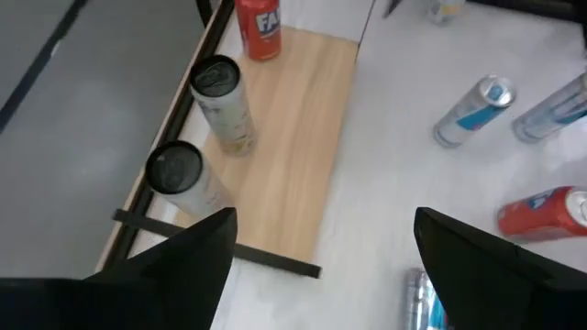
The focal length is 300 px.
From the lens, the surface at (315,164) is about 44 cm away.
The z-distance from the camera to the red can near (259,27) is 43 cm.
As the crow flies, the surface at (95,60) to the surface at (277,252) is 165 cm.
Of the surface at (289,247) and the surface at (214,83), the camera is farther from the surface at (289,247).
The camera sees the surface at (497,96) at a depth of 40 cm.
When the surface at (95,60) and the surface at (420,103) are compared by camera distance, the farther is the surface at (95,60).
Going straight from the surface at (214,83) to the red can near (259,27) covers 18 cm.
